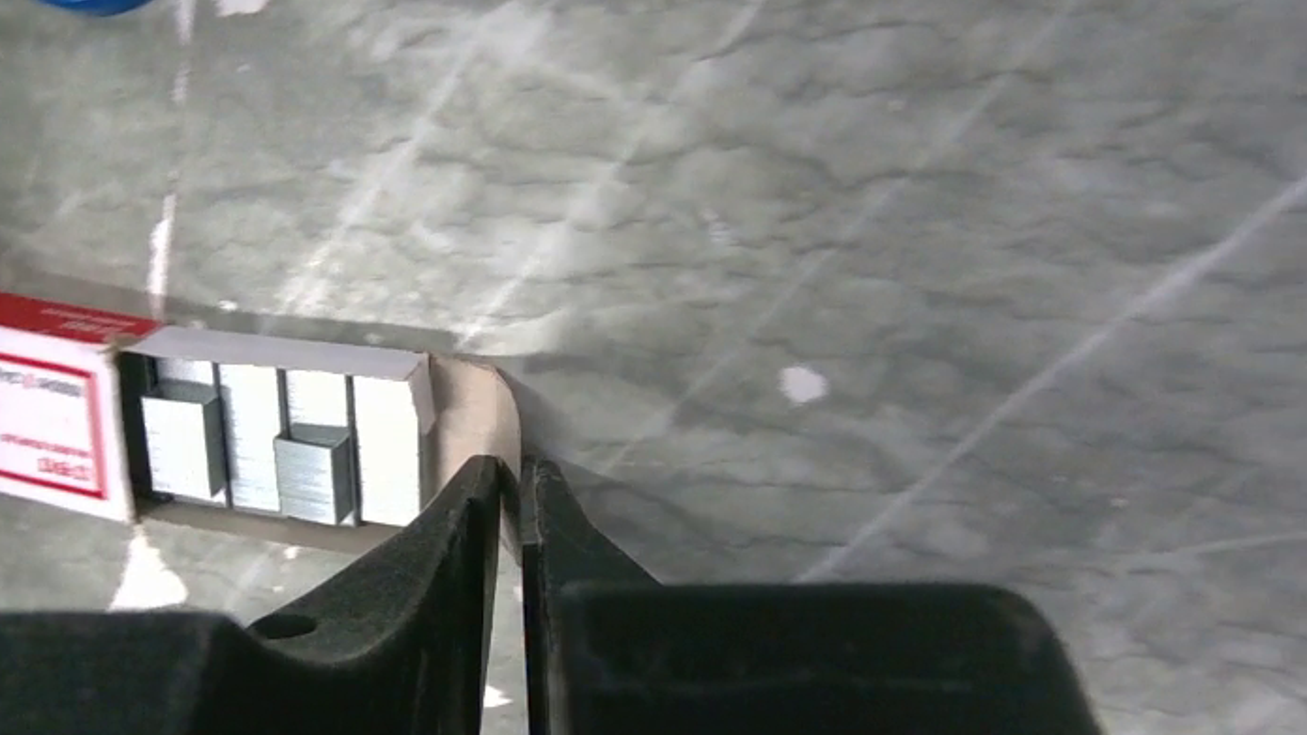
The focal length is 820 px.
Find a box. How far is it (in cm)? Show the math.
Location: (27, 373)
Edges: (131, 520), (162, 323)
Size in the image = √((162 − 131)² + (520 − 323)²) = 199 px
Real size ≈ 3.9 cm
Depth = focal length × real size ÷ size in the image = 820 × 3.9 ÷ 199 = 16.1 cm
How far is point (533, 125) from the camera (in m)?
0.13
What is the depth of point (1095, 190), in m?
0.12
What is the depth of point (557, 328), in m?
0.14
